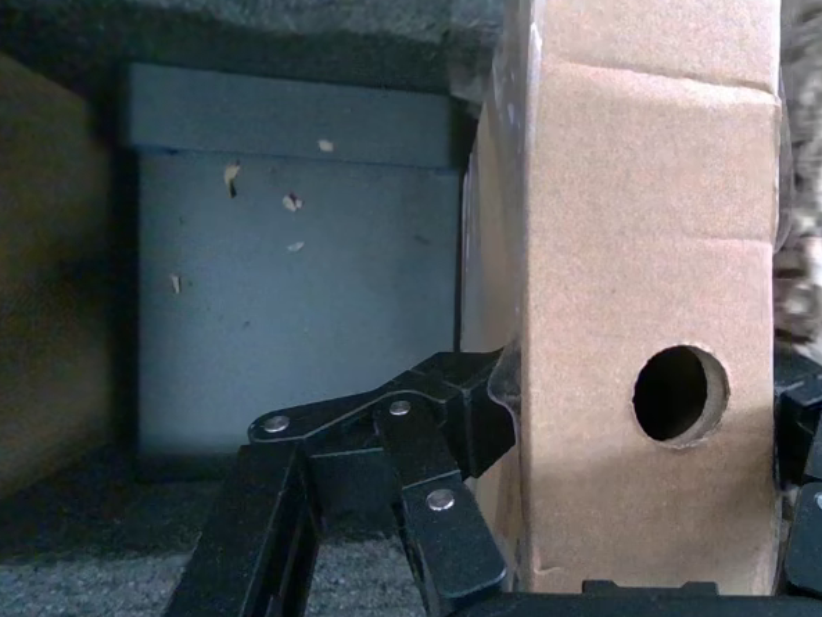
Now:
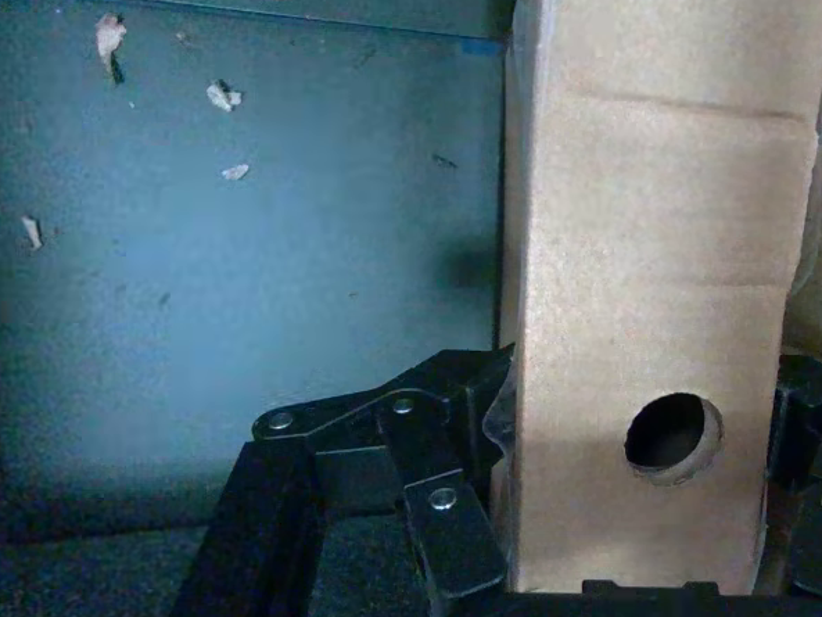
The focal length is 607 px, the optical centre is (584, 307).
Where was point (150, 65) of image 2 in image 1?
[251, 186]
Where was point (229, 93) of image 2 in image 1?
[295, 201]
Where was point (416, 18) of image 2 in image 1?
[406, 157]
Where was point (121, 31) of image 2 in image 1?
[237, 168]
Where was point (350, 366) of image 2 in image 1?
[359, 371]
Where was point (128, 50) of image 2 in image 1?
[240, 179]
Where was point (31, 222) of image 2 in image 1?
[175, 277]
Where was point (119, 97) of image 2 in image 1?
[233, 204]
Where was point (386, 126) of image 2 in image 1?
[387, 219]
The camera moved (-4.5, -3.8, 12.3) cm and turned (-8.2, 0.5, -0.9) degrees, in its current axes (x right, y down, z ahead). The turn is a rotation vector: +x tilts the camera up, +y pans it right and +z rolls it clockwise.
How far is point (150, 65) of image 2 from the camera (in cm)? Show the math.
In image 1: (251, 186)
Lens distortion: small
Without the rotation = (251, 186) rotated by (8.2, -0.5, 0.9) degrees = (233, 86)
Parallax in x = 233 − 150 = 83 px
Pixels from centre = 233 − 584 = -351 px
Depth = (focal length × move right − pixels from centre × move ahead) ÷ parallax = (607 × (-4.5) − (-351) × 12.3) ÷ 83 = (-2731.5 − (-4317.3)) ÷ 83 = 1585.8 ÷ 83 = 19.1 cm
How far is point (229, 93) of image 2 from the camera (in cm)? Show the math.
In image 1: (295, 201)
Lens distortion: small
Without the rotation = (295, 201) rotated by (8.2, -0.5, 0.9) degrees = (280, 103)
Parallax in x = 280 − 229 = 51 px
Pixels from centre = 280 − 584 = -304 px
Depth = (focal length × move right − pixels from centre × move ahead) ÷ parallax = (607 × (-4.5) − (-304) × 12.3) ÷ 51 = (-2731.5 − (-3739.2)) ÷ 51 = 1007.7 ÷ 51 = 19.8 cm
